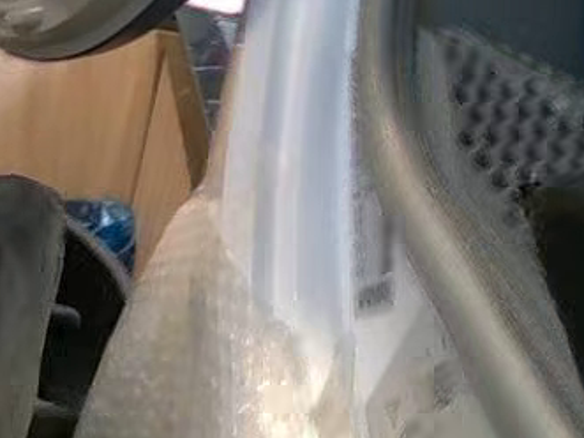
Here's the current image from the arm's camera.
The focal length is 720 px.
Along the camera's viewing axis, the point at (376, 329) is 0.190 meters out.
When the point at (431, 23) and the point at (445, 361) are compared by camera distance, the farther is the point at (431, 23).
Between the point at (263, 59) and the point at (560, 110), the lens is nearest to the point at (560, 110).
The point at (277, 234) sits 0.236 meters from the camera.
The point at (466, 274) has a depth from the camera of 0.169 meters.
